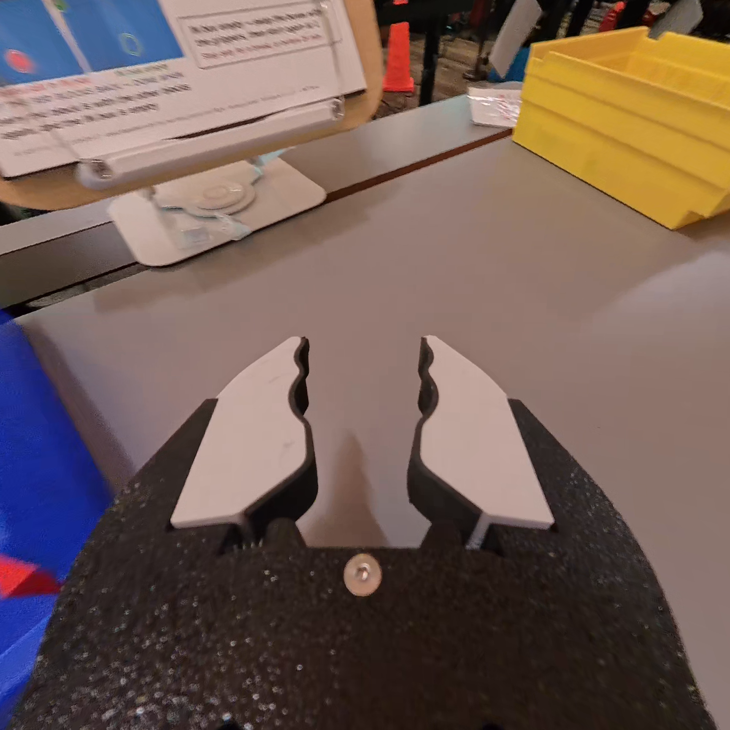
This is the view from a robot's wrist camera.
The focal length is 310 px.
In the real scene, the spot at pixel (x=299, y=140) and the spot at pixel (x=611, y=281) are separated by 12.6 inches, point to point.
Measured point to point, the spot at pixel (x=439, y=190) and the spot at pixel (x=537, y=19) are 134.5 inches apart.
The distance from the spot at pixel (x=648, y=51) to the spot at pixel (x=507, y=295) is 19.4 inches.
The photo places the spot at pixel (x=507, y=295) at a depth of 11.3 inches.
From where the picture was taken, the spot at pixel (x=611, y=281) is about 11.6 inches away.
